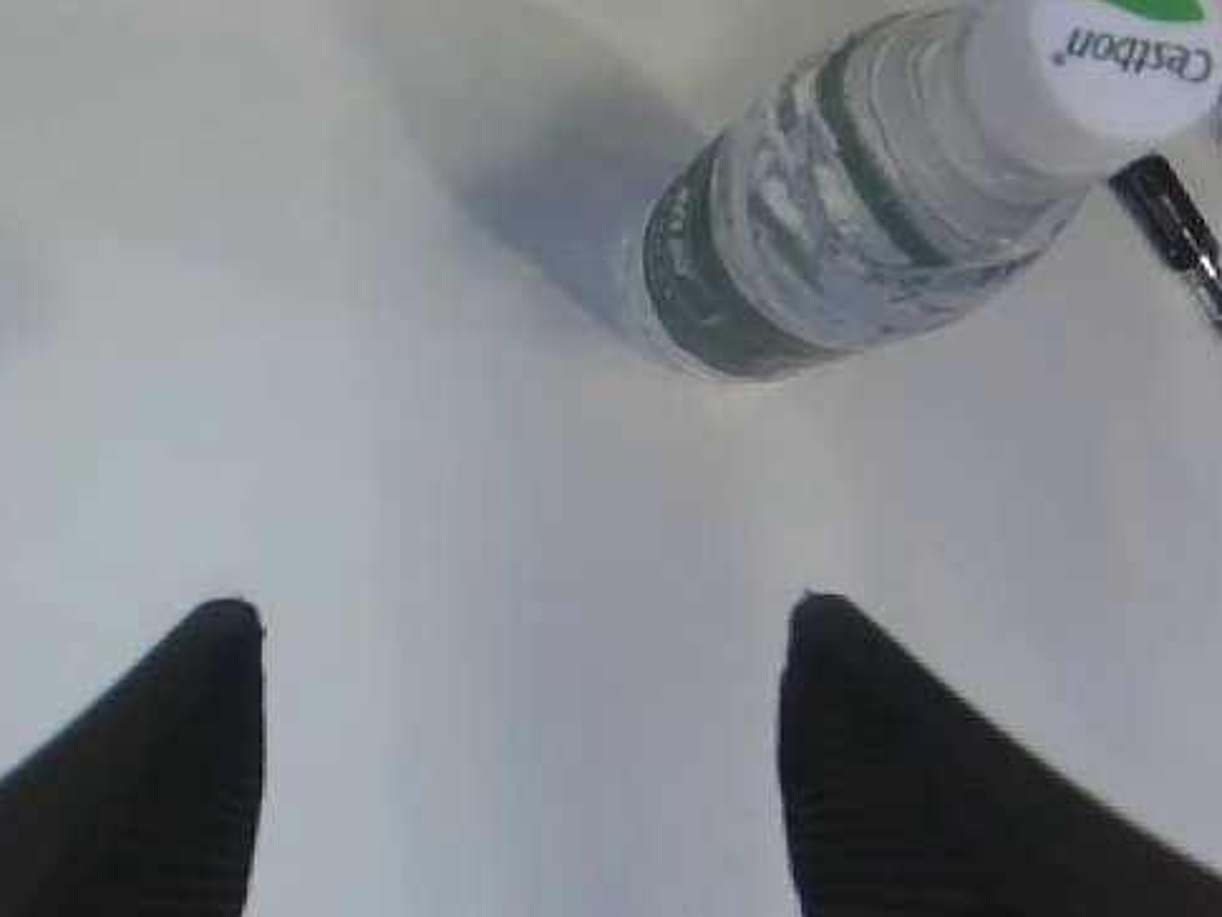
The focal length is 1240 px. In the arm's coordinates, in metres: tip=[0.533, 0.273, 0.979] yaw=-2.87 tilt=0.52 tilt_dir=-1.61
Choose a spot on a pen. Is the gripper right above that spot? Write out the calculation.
Pen: at (1152, 192)
Going straight down, the gripper lands at: (378, 581)
Offset right in the image ≈ 0.218 m
Offset up in the image ≈ 0.111 m
Image right, in the arm's axes = (cos(yaw), sin(yaw)) = (cos(-2.87), sin(-2.87)) = (-0.963, -0.268)
Image up, in the arm's axes = (-sin(yaw), cos(yaw)) = (0.268, -0.963)
Move = offset right × image right + offset up × image up = 0.218 × (-0.963, -0.268) + 0.111 × (0.268, -0.963) = (-0.180, -0.165) m
Target = tip + move = (0.533, 0.273) + (-0.180, -0.165) = (0.353, 0.108) m
Length of the move = √((-0.180)² + (-0.165)²) = 0.244 m
Lined up (within 0.02 m)? 0.244 ≥ 0.02, so no
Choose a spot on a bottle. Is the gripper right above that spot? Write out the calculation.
Bottle: at (930, 149)
Going straight down, the gripper lands at: (378, 581)
Offset right in the image ≈ 0.074 m
Offset up in the image ≈ 0.074 m
Image right, in the arm's axes = (cos(yaw), sin(yaw)) = (cos(-2.87), sin(-2.87)) = (-0.963, -0.268)
Image up, in the arm's axes = (-sin(yaw), cos(yaw)) = (0.268, -0.963)
Move = offset right × image right + offset up × image up = 0.074 × (-0.963, -0.268) + 0.074 × (0.268, -0.963) = (-0.051, -0.091) m
Target = tip + move = (0.533, 0.273) + (-0.051, -0.091) = (0.482, 0.182) m
Length of the move = √((-0.051)² + (-0.091)²) = 0.104 m
Lined up (within 0.02 m)? 0.104 ≥ 0.02, so no
